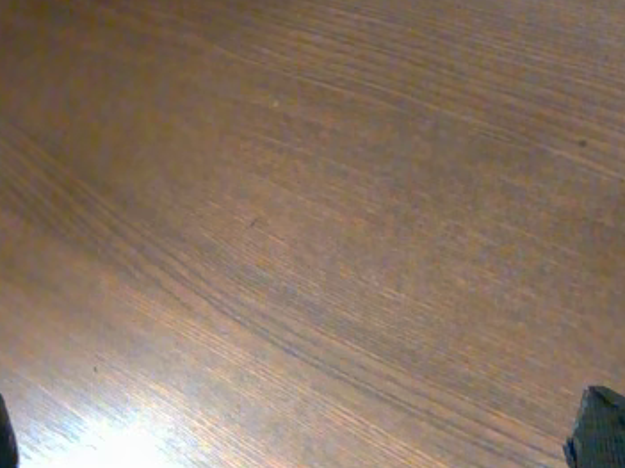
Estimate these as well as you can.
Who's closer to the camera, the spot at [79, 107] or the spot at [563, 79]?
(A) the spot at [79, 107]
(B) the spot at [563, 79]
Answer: B
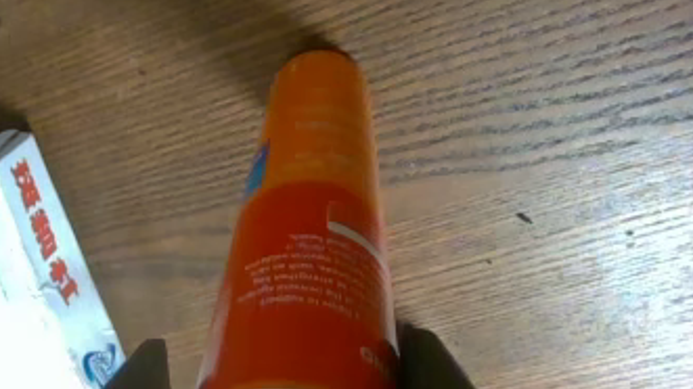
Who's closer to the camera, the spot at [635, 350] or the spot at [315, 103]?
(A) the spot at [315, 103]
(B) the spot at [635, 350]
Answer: A
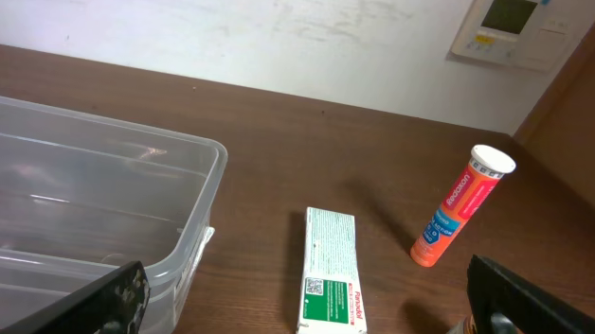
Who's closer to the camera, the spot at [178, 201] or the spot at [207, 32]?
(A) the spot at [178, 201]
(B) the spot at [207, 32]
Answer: A
